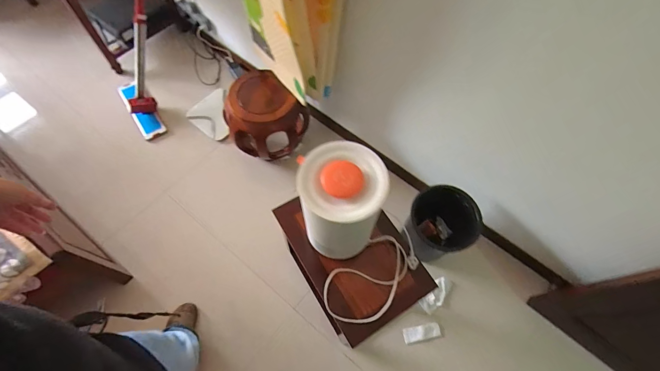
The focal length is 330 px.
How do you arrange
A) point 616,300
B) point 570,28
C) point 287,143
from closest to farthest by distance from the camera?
point 616,300 → point 570,28 → point 287,143

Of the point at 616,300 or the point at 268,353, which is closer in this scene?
the point at 616,300

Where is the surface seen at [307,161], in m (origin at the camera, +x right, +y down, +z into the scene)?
(-0.050, -0.054, 0.740)

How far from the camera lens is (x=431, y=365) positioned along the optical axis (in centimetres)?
120.3

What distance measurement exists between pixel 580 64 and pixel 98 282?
194.1 cm

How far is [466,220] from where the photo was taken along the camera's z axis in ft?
4.28

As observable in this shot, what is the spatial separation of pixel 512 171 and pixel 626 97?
44.2cm

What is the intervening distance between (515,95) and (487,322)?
88.6 centimetres

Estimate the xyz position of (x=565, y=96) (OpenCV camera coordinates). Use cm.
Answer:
(88.8, -33.6, 125.5)

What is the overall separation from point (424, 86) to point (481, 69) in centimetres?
21.7

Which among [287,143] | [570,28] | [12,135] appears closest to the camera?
[570,28]

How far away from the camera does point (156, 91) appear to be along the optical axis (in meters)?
1.69

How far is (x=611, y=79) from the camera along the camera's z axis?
1.16 m

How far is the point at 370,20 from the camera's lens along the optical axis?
3.803 feet

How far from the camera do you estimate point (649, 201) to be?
1.15 m

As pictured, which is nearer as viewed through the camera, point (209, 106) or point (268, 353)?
point (268, 353)

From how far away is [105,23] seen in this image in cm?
152.4

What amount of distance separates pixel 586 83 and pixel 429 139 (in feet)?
1.89

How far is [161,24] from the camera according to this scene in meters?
1.59

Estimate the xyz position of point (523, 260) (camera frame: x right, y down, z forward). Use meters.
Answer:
(0.811, 0.314, 1.391)

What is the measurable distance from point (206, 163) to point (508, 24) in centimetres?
135.5

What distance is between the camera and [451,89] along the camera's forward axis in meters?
1.37
